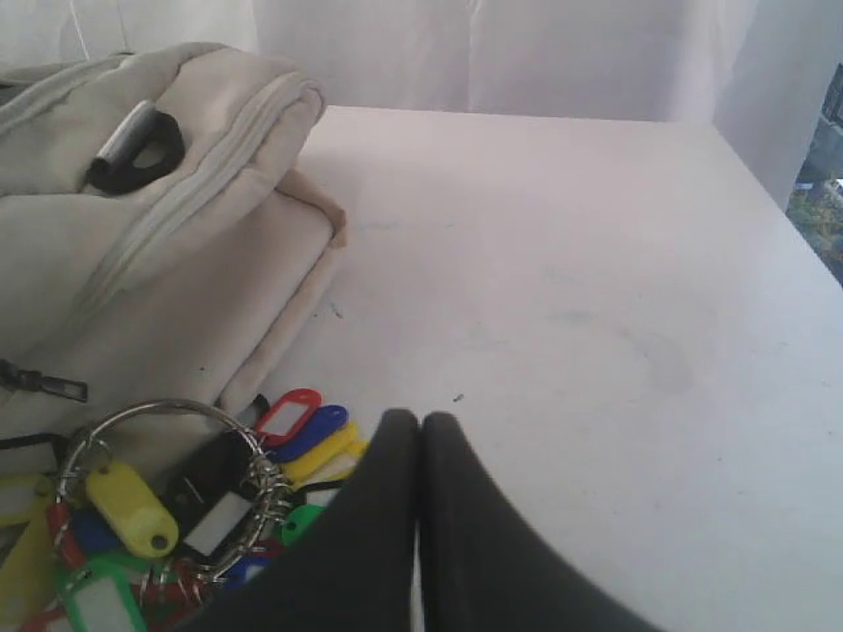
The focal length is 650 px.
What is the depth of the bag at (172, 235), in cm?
31.8
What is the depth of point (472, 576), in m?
0.069
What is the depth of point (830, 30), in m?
0.672
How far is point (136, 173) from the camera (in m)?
0.274
